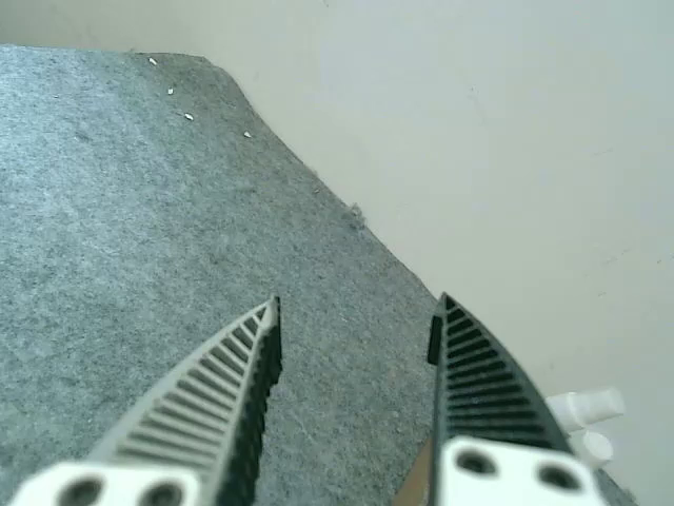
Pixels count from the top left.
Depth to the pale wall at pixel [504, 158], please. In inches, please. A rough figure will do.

Depth: 19 in.

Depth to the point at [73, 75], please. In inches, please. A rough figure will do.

Depth: 16 in.

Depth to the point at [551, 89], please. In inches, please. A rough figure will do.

Depth: 17 in.

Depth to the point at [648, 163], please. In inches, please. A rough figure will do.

Depth: 16 in.

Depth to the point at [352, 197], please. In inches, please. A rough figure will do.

Depth: 20 in.

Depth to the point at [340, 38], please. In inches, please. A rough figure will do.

Depth: 22 in.

